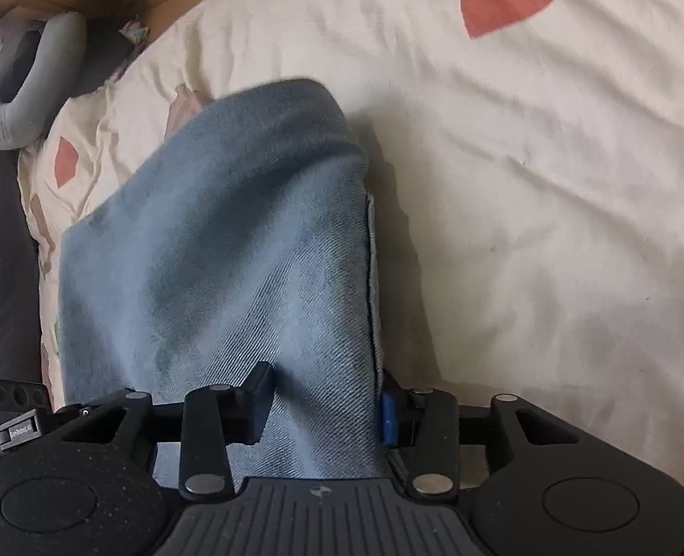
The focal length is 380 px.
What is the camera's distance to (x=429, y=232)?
16.3 cm

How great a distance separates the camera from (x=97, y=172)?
41.7 centimetres

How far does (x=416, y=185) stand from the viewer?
0.550ft

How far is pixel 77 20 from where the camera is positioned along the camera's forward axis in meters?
0.399

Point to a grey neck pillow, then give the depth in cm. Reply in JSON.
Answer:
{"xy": [25, 94], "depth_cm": 39.7}

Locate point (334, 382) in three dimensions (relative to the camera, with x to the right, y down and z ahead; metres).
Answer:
(-0.002, 0.030, 0.110)

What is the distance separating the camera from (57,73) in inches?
15.93

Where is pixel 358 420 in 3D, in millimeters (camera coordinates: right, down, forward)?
(5, 40, 105)

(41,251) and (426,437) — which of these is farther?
(41,251)

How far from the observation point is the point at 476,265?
15.0cm

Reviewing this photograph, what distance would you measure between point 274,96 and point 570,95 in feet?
0.398

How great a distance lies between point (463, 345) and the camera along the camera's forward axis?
0.492 ft

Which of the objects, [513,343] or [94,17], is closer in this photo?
[513,343]

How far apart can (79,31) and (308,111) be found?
555 millimetres

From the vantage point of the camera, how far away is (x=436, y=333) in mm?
157

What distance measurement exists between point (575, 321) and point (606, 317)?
1.2cm

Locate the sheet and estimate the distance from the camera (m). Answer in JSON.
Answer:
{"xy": [561, 240], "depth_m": 0.129}

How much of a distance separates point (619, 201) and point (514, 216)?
1.72 inches

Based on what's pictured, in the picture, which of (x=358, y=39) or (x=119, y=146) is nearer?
(x=358, y=39)
